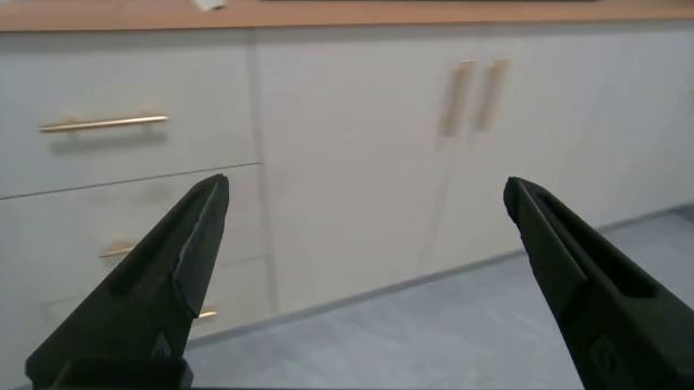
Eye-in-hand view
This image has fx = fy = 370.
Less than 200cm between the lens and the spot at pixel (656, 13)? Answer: yes
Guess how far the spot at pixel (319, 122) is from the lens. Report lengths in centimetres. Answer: 59.7cm
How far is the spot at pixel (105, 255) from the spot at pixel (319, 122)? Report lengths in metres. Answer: 0.410m
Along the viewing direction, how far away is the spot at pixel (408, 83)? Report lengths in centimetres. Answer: 61.7cm
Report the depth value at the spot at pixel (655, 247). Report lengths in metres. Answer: 1.282m
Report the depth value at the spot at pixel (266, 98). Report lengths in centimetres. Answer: 53.9cm
